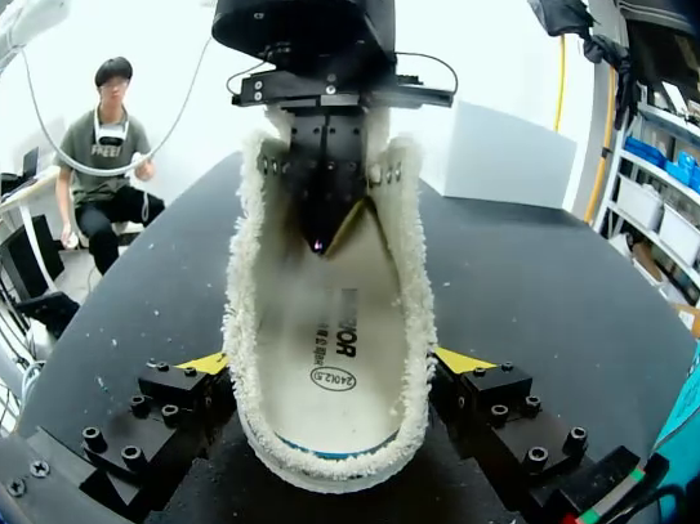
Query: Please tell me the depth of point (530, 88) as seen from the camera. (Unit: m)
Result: Around 1.108m.
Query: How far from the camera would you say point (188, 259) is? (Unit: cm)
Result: Around 20.0cm.
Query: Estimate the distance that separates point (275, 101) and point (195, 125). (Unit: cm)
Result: Around 142.8cm.
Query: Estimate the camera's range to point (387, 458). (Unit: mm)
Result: Around 65mm.
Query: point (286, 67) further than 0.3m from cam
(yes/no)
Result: No.
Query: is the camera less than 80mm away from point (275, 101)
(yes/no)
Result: No.
